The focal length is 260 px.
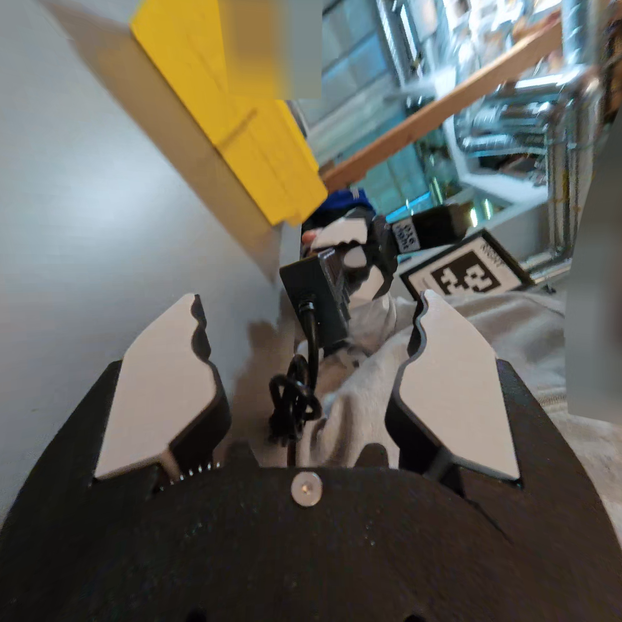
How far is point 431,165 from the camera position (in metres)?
4.965

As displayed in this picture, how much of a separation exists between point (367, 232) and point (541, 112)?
2946 mm

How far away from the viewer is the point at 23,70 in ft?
0.494

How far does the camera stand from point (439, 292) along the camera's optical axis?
0.877 meters

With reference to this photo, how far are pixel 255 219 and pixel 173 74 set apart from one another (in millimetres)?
182

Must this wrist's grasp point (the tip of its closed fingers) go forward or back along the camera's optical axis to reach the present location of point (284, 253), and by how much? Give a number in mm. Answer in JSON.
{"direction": "forward", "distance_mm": 282}

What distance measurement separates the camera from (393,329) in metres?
0.464

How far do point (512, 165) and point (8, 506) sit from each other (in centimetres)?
466.4

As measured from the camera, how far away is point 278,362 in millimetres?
255

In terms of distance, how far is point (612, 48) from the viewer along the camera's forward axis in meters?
2.032

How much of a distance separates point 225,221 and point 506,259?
883mm

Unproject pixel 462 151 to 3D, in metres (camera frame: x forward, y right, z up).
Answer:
(3.600, 2.085, 2.201)

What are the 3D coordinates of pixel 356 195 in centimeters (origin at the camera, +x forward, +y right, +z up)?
(243.7, 42.2, 107.8)

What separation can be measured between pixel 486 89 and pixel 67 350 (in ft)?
11.020

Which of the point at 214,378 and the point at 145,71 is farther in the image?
the point at 145,71

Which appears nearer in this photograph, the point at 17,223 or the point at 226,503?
the point at 226,503

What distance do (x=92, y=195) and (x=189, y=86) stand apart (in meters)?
0.259

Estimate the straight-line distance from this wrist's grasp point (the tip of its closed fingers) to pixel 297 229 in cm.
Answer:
47.6

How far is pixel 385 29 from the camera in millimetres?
4434

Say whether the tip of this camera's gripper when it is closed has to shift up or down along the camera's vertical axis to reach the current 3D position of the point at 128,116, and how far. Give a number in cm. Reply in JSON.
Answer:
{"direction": "up", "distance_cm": 15.3}

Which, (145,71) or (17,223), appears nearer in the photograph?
(17,223)

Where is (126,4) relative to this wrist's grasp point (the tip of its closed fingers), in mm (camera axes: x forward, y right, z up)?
(170, -221, 360)

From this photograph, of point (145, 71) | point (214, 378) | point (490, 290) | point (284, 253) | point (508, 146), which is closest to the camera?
point (214, 378)

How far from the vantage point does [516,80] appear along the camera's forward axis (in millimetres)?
2269

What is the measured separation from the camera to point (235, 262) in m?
0.268

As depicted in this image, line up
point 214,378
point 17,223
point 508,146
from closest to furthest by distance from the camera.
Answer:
point 214,378
point 17,223
point 508,146

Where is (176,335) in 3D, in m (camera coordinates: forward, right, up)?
(0.095, -0.049, -0.009)
